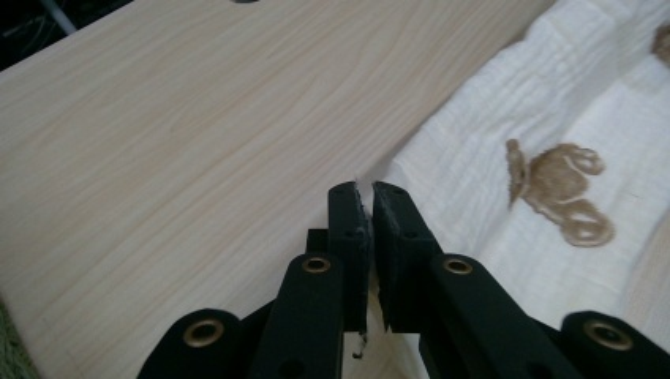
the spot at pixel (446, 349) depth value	65 mm
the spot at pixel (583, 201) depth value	201 mm
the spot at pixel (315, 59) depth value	280 mm
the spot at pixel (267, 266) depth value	193 mm
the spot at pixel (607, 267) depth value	181 mm
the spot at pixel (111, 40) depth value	313 mm
